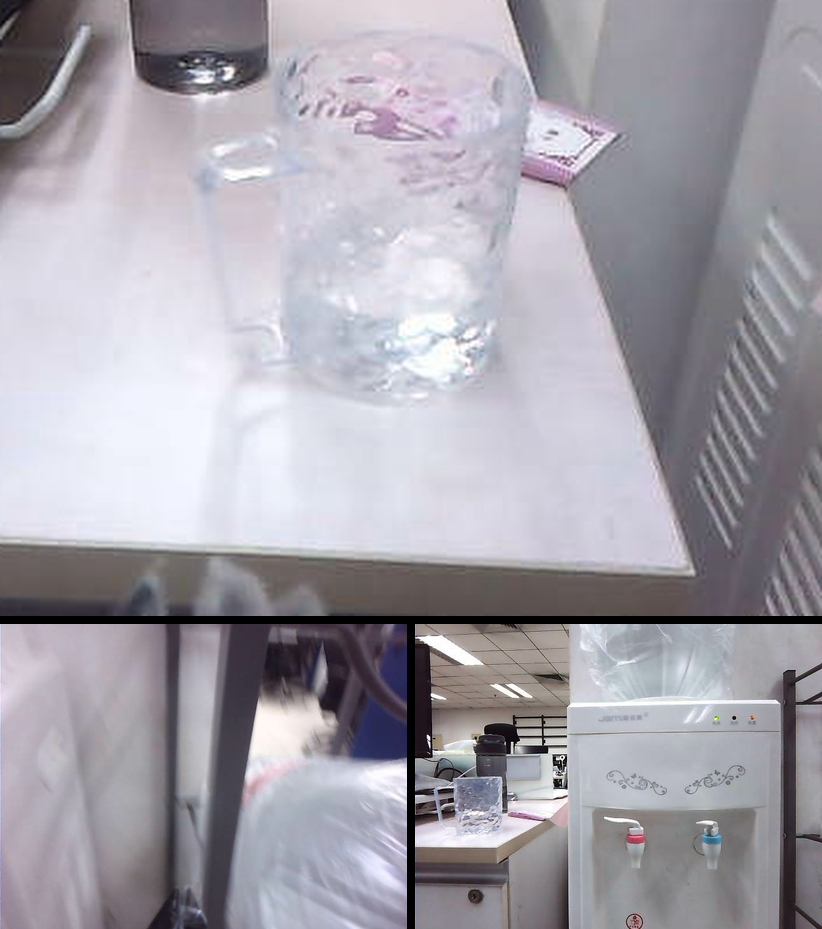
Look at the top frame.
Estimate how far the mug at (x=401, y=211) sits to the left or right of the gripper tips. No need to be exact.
4 cm right.
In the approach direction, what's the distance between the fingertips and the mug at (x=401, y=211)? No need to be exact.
Approx. 19 cm.
